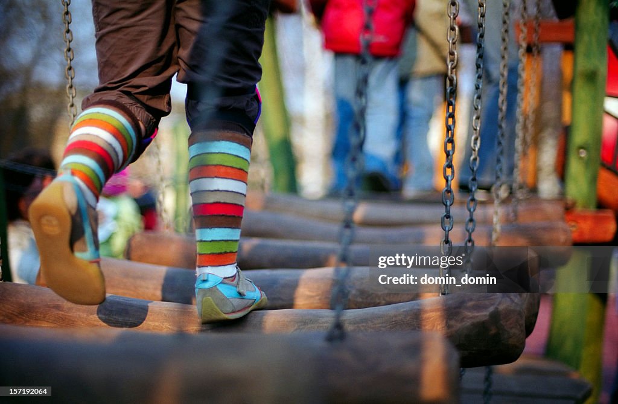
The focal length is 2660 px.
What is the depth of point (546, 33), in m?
7.198
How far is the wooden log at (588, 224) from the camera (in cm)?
564.3
